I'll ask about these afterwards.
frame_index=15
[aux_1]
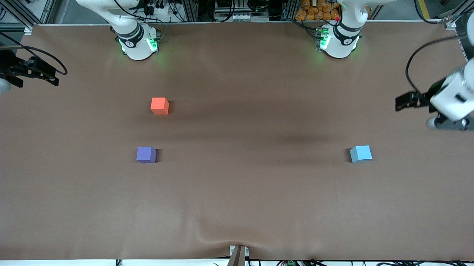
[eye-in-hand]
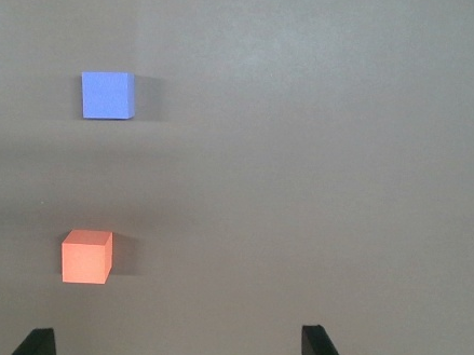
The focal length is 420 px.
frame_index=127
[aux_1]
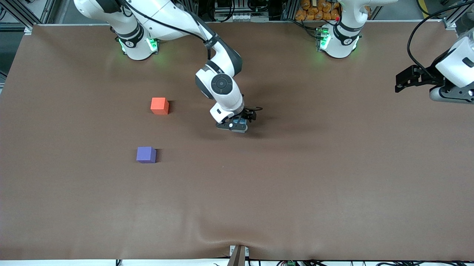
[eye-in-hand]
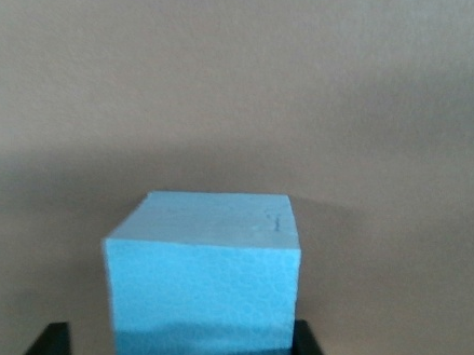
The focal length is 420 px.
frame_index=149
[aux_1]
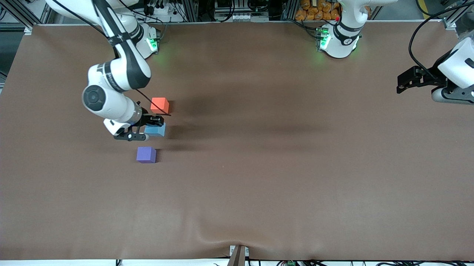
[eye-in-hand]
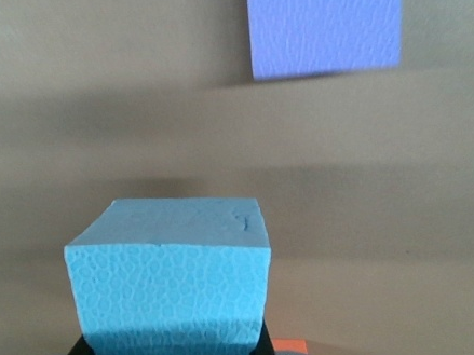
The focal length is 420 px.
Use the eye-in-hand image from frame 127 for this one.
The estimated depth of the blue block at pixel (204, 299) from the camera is 12.9 centimetres.
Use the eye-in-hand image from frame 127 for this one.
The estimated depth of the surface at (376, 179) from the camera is 17.7 centimetres.
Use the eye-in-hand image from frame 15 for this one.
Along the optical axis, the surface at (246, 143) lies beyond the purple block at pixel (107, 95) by 9.2 centimetres.
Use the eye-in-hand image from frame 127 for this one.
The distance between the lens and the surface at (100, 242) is 19.1 centimetres.
